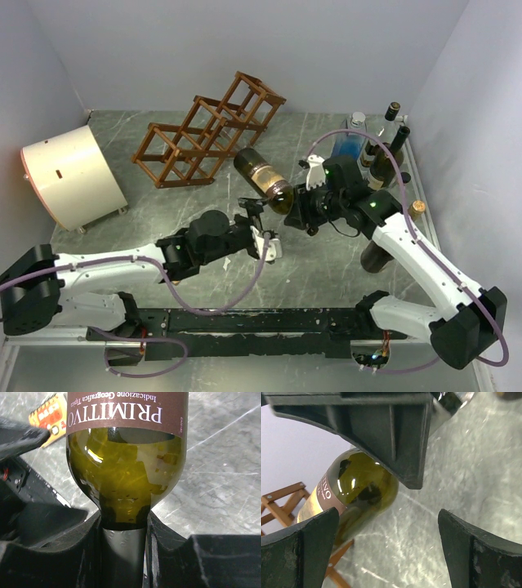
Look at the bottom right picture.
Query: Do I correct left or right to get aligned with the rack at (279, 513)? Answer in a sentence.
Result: To center on the rack at (279, 513), the arm must translate left.
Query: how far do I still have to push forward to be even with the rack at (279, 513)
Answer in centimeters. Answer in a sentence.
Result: Projected onto the approach axis, the distance from the fingertips to the rack at (279, 513) comes to 12.9 centimeters.
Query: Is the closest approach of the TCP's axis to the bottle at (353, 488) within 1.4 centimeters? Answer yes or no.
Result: no
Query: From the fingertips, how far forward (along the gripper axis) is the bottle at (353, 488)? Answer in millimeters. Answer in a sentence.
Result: Projected onto the approach axis, the distance from the fingertips to the bottle at (353, 488) comes to 20 millimeters.
